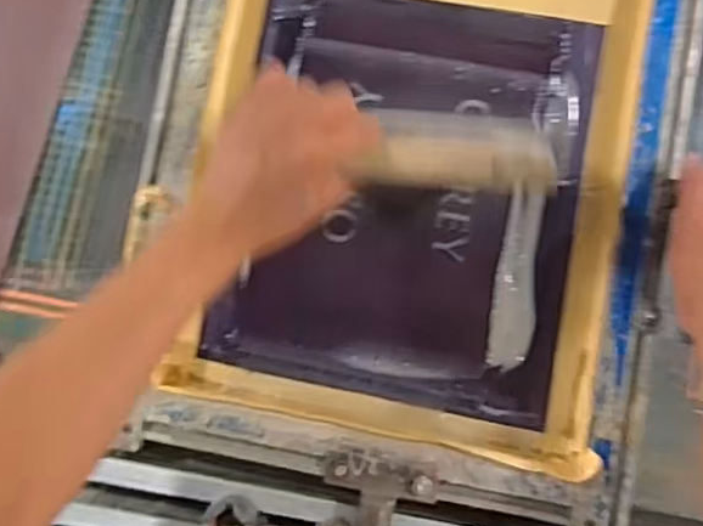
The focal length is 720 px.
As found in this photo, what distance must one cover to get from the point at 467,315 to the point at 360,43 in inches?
8.87

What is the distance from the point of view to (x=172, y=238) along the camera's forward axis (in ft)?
1.321

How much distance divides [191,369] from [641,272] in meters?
0.342

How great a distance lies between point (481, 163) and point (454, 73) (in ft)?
0.452

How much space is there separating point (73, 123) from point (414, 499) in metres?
0.389

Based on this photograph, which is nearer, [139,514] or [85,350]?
[85,350]

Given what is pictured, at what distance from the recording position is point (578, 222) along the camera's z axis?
0.537 meters

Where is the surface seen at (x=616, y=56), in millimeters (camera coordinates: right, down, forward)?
(203, -158, 525)

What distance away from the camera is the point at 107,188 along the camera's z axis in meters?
0.586

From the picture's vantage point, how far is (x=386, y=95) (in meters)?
0.542

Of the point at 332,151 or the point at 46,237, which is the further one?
the point at 46,237

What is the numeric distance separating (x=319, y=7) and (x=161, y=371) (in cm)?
30.3

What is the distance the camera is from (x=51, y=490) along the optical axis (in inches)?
14.80

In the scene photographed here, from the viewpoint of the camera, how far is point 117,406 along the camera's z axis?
1.294ft

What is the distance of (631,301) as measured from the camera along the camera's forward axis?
0.511 metres

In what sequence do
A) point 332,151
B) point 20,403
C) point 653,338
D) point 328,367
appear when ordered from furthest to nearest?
point 328,367, point 653,338, point 332,151, point 20,403

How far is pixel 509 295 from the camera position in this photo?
0.543 meters

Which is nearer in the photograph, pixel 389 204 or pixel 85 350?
pixel 85 350

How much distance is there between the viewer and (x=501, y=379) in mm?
546

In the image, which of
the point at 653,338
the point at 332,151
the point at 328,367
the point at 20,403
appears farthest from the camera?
the point at 328,367

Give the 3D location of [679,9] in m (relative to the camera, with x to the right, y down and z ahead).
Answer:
(0.241, -0.187, 0.497)

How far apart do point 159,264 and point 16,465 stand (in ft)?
0.368

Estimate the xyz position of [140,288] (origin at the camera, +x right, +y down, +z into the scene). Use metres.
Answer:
(-0.109, 0.011, 0.391)
